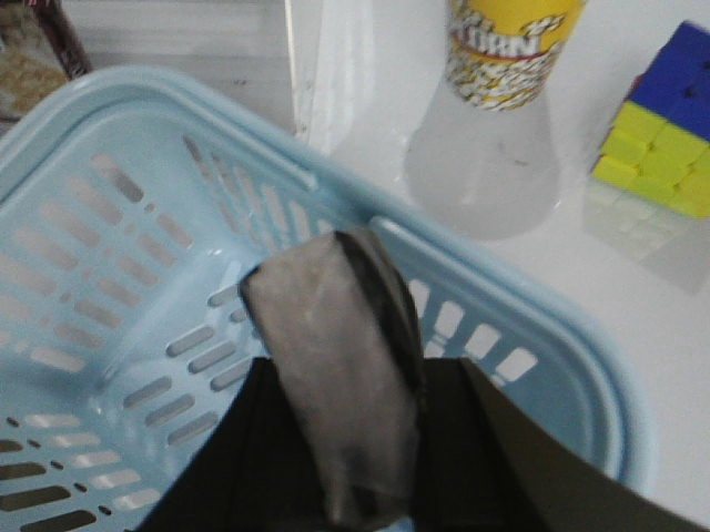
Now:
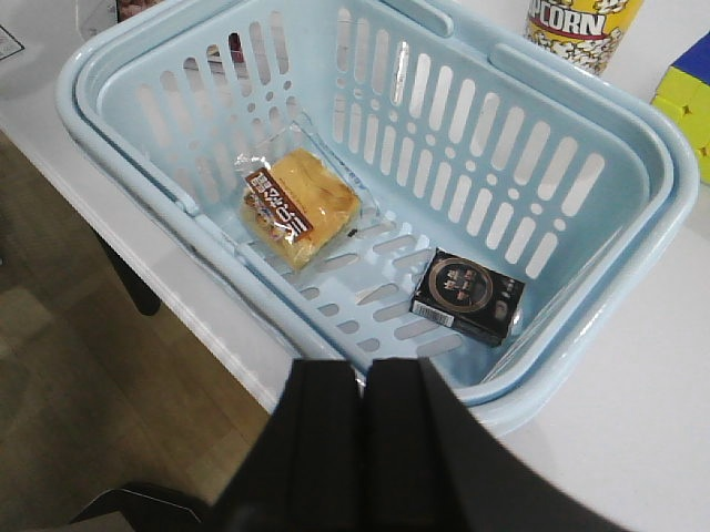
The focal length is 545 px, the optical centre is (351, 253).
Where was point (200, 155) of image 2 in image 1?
[56, 326]
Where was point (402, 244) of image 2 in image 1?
hidden
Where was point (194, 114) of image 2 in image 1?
[27, 300]
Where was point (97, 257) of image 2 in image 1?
hidden
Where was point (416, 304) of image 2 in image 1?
hidden
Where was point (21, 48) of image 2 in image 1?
out of view
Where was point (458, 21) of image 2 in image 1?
[325, 179]
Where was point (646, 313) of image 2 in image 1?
hidden
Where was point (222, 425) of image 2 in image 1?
hidden
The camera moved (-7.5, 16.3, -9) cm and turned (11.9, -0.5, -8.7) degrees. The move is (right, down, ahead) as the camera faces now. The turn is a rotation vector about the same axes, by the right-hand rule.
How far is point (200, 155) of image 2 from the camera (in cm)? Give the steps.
Match in image 1: (56, 326)
Lens distortion: small
With the camera's turn undone = (56, 326) rotated by (-11.9, 0.5, 8.7) degrees = (33, 397)
Parallax in y = 397 - 155 = 242 px
Pixels from centre = 397 - 253 = 144 px
Depth = (focal length × move down - pixels from centre × move ahead) / parallax = (545 × 16.3 - 144 × (-9)) / 242 = (8883.5 - (-1296)) / 242 = 10179.5 / 242 = 42.1 cm
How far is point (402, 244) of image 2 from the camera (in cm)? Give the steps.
Match in image 1: hidden, so can't triangulate
Estimated depth ≈ 46.5 cm
